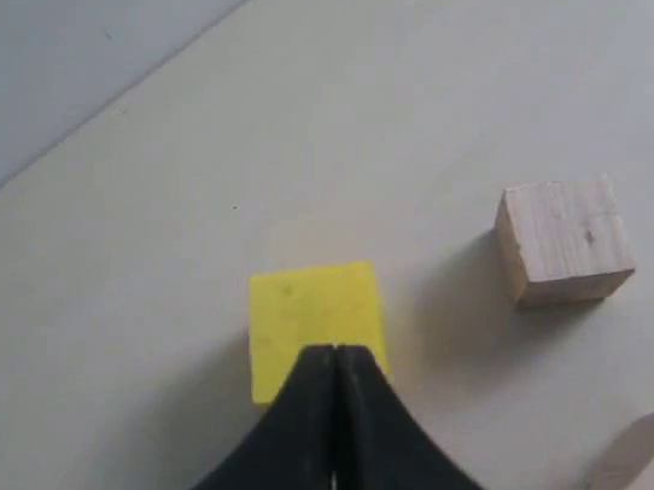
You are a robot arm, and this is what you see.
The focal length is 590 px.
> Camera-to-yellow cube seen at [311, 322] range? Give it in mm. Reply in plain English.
It's roughly 270 millimeters from the lens.
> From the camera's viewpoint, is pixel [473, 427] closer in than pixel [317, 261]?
yes
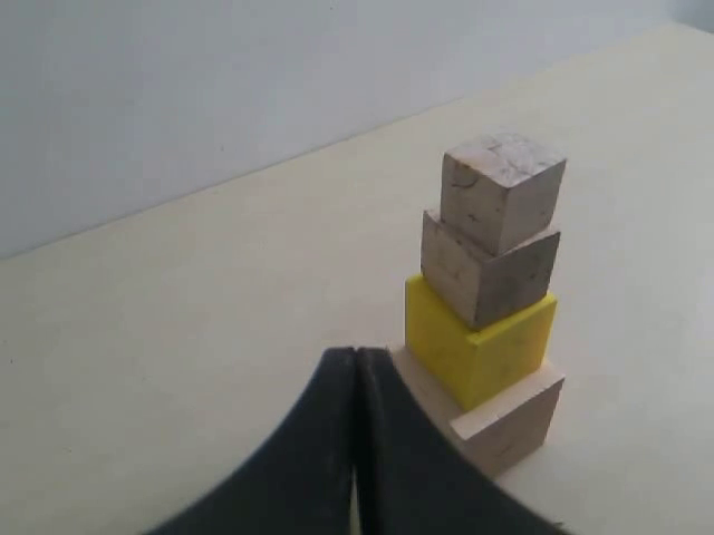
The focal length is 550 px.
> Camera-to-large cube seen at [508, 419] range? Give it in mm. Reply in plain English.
It's roughly 328 millimeters from the lens.
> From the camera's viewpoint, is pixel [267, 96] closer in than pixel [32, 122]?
no
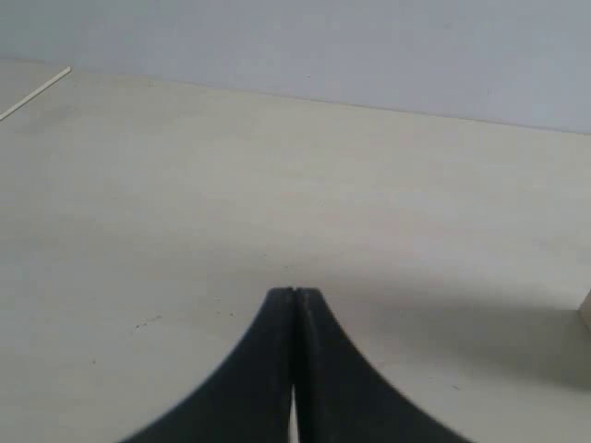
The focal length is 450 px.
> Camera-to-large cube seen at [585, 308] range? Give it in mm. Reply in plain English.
It's roughly 367 millimeters from the lens.
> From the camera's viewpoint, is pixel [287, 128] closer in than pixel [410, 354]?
no
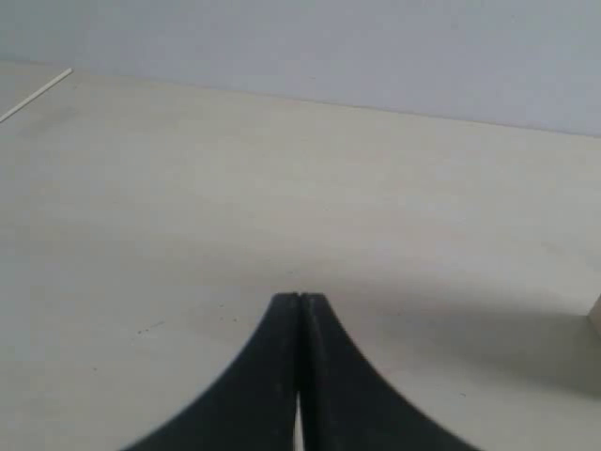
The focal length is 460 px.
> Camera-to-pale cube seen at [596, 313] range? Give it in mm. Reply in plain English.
It's roughly 366 millimeters from the lens.
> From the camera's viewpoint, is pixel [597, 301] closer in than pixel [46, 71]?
yes
